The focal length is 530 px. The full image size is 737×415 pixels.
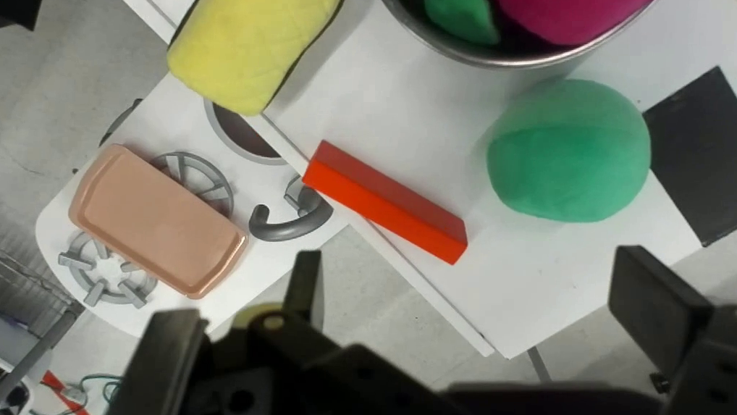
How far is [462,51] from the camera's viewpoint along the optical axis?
0.676ft

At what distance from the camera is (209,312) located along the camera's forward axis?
0.809m

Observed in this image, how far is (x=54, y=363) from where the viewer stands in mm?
1508

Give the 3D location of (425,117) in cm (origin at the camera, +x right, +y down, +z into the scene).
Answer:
(2.9, -4.6, 27.1)

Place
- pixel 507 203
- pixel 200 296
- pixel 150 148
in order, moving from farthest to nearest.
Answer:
pixel 200 296
pixel 150 148
pixel 507 203

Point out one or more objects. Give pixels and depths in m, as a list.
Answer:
- grey curved faucet [296, 230]: 0.559 m
- round fuzzy green plush ball [568, 161]: 0.215 m
- pink rectangular tray [161, 219]: 0.722 m
- smooth red rectangular bar [385, 201]: 0.262 m
- soft plush block [259, 31]: 0.212 m
- round silver metal pot [505, 62]: 0.205 m

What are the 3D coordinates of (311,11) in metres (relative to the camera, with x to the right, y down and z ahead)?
(-0.023, -0.078, 0.212)

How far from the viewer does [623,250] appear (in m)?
0.153

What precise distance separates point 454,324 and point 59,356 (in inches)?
60.22

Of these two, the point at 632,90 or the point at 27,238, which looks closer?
the point at 632,90

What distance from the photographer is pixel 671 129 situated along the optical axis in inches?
10.17

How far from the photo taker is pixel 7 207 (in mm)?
1300

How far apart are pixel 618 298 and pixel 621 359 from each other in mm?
1233

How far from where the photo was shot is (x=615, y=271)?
16.1 centimetres

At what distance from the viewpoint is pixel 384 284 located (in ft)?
4.252

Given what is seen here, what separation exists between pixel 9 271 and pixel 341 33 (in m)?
1.368

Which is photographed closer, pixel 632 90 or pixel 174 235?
pixel 632 90

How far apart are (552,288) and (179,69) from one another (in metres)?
0.228
